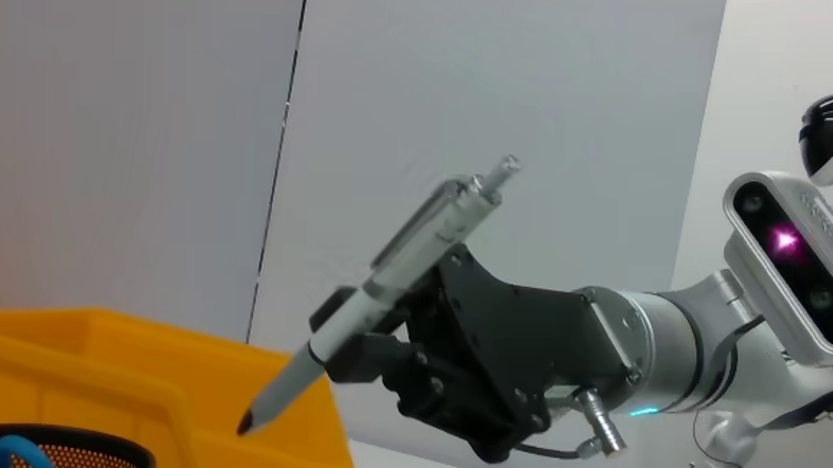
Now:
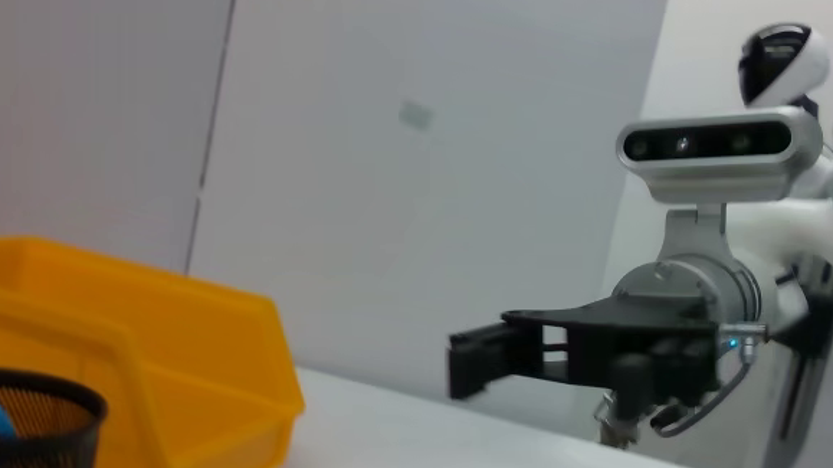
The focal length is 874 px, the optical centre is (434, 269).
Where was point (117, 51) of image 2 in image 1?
[181, 134]
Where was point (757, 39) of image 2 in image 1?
[817, 109]
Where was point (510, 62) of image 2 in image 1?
[559, 134]
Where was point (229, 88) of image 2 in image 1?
[288, 168]
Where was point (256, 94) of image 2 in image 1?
[314, 173]
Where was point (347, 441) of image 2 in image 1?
out of view
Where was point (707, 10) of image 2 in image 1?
[765, 85]
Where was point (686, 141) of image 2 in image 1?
moved
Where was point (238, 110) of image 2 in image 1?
[296, 189]
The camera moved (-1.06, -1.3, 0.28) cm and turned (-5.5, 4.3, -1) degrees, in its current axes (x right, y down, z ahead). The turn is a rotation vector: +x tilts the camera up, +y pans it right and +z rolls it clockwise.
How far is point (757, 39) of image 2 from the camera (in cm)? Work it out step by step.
Same point in image 1: (817, 109)
Lens distortion: small
Corrected for the turn = (817, 109) rotated by (5.5, -4.3, 1) degrees = (752, 33)
Disparity in y = 33 - 39 = -6 px, too small to triangulate
Depth by eye ~ 207.5 cm
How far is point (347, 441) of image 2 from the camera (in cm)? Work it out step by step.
Same point in image 1: out of view, so can't triangulate
Depth by eye ~ 67.4 cm
